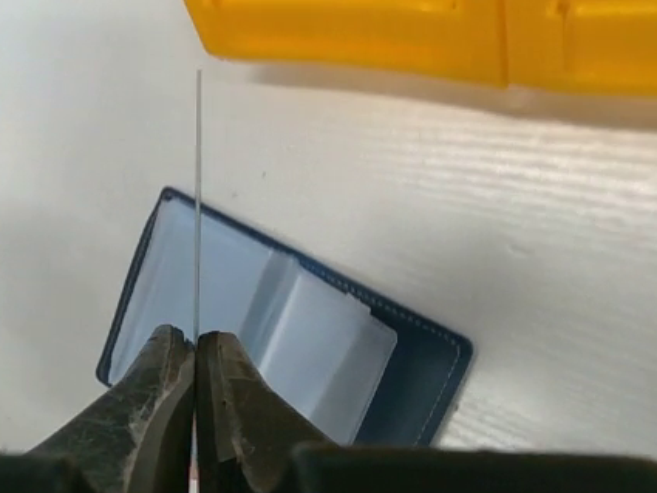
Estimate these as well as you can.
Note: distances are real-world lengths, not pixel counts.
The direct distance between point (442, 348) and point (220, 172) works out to 12.4 cm.
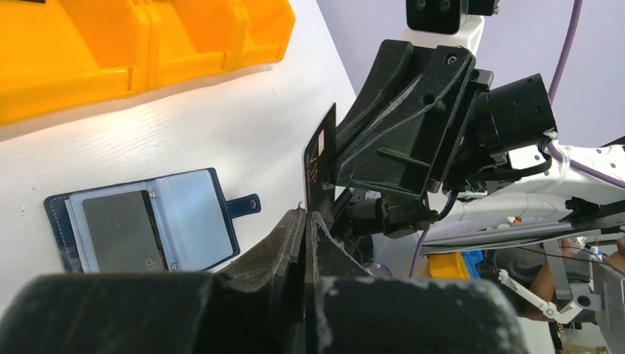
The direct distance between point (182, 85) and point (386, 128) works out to 26.8 cm.
